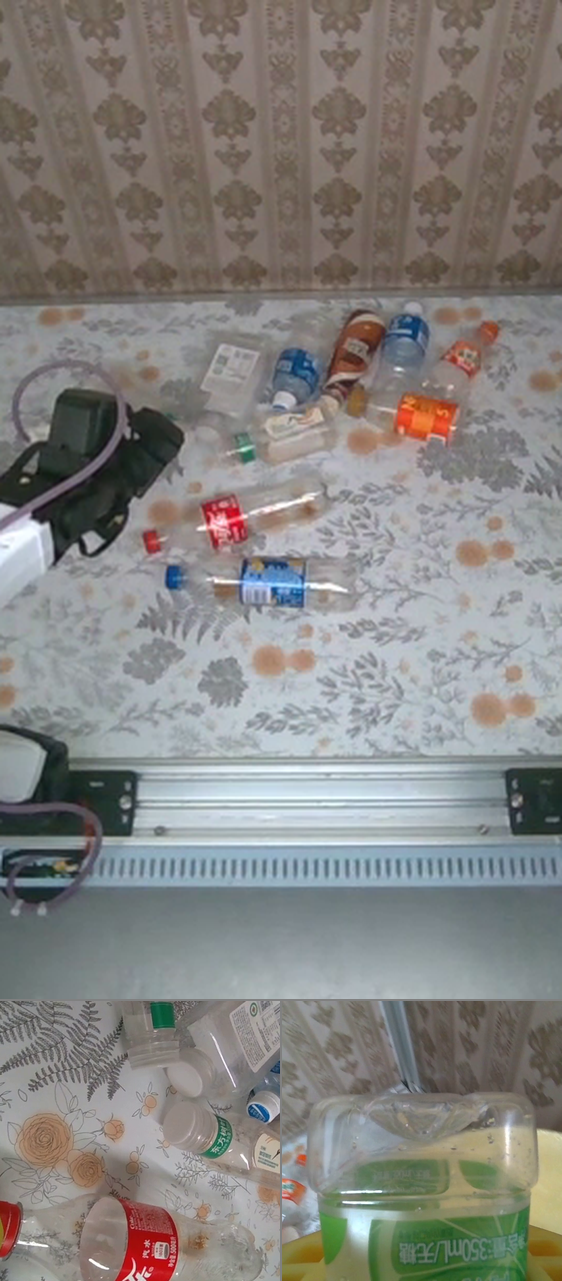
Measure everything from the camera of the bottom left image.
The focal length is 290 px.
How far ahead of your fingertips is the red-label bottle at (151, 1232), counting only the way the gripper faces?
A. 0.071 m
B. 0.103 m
A. 0.071 m
